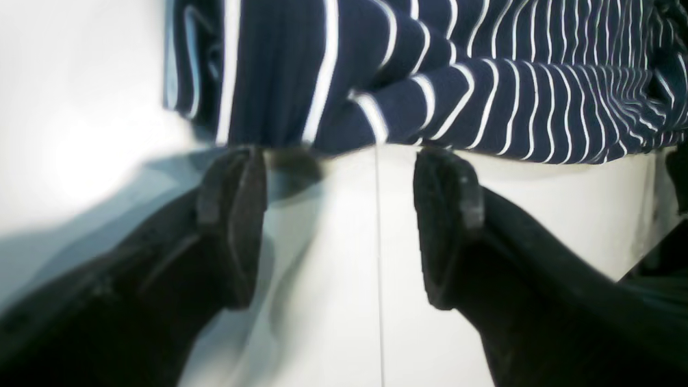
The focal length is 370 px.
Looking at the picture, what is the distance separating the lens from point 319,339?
0.150m

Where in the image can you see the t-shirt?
[447, 53]

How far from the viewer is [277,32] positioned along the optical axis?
0.357ft

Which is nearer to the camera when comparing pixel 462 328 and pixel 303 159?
pixel 303 159

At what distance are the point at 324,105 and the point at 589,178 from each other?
29.5 centimetres

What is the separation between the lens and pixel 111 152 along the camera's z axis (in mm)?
101

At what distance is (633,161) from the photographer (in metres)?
0.392

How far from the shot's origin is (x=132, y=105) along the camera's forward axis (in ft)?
0.341

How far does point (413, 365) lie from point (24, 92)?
18.6 centimetres

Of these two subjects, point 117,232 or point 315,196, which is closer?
point 117,232

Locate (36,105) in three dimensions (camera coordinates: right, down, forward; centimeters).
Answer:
(-7.6, -2.2, 9.1)

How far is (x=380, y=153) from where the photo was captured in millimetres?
165

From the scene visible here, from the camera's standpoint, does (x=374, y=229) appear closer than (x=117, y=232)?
No

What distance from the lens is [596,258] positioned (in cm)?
34.3

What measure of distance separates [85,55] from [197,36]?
2.9 cm

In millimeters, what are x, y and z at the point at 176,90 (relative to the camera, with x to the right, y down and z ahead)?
(-49, -30, 110)

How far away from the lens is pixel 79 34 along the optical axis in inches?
3.78

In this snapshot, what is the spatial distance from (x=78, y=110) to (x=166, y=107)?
2.2 cm
